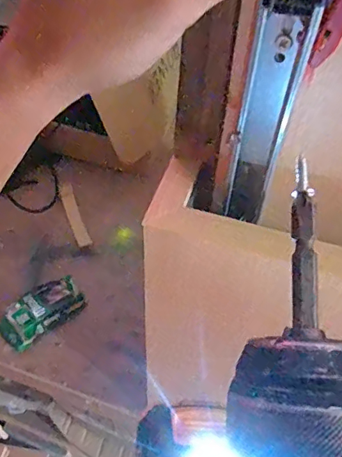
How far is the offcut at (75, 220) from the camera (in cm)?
77.5
